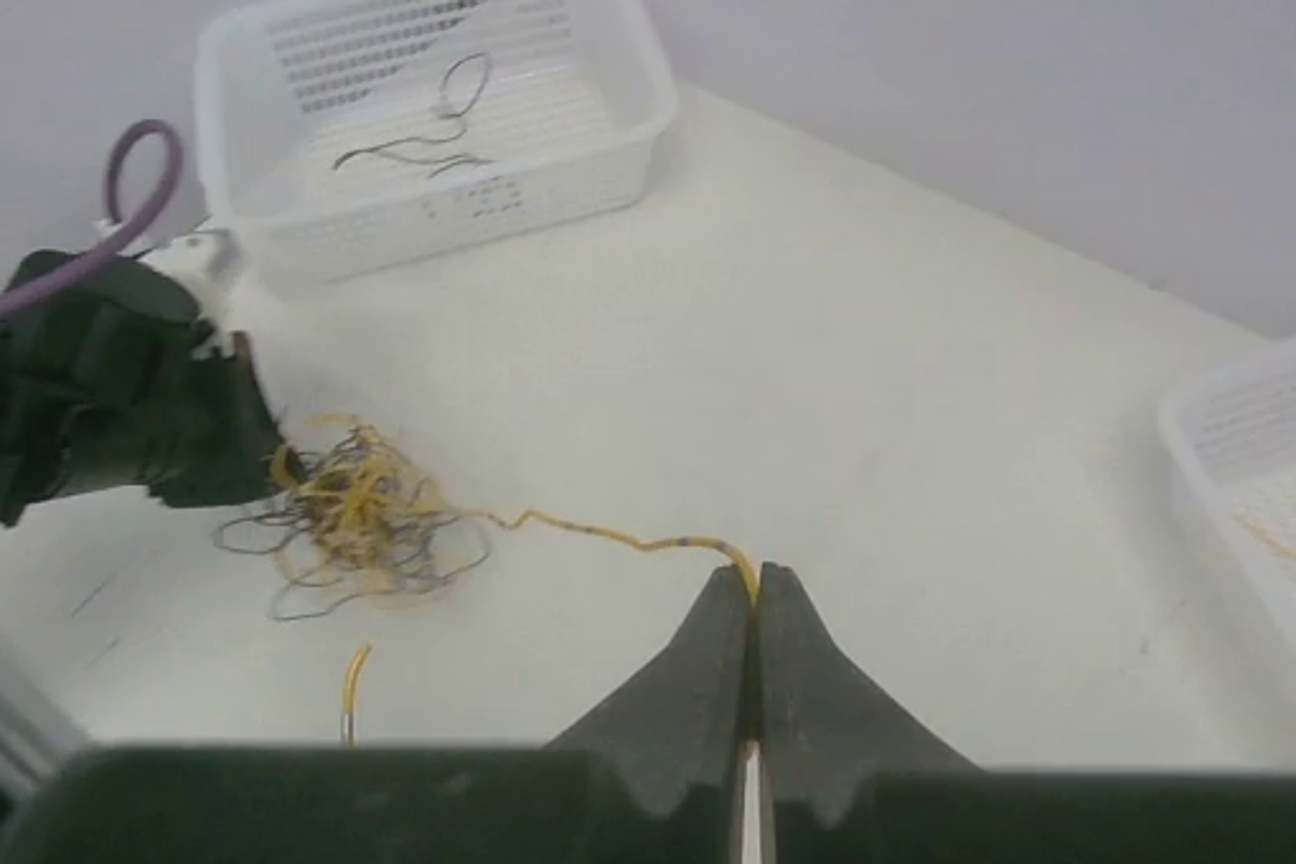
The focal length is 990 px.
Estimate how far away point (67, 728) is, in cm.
62.0
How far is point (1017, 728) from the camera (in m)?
0.63
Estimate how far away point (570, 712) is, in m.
0.63
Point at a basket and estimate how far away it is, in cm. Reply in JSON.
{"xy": [349, 153], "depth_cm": 87.7}
